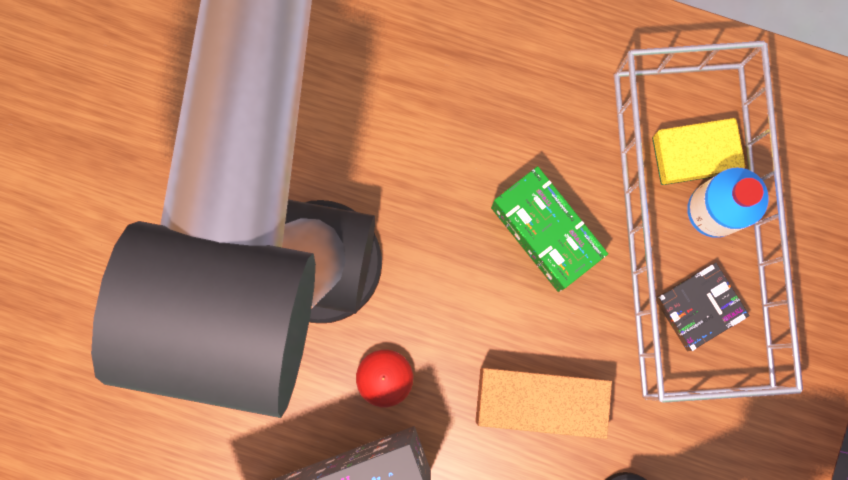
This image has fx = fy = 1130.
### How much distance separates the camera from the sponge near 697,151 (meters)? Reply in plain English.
Roughly 1.32 m.

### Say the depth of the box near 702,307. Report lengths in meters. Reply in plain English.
That's 1.31 m.

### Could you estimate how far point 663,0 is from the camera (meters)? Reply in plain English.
I'd estimate 1.37 m.

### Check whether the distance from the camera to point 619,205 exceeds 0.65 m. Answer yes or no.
yes

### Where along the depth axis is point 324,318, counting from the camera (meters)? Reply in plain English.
I'd estimate 1.30 m.

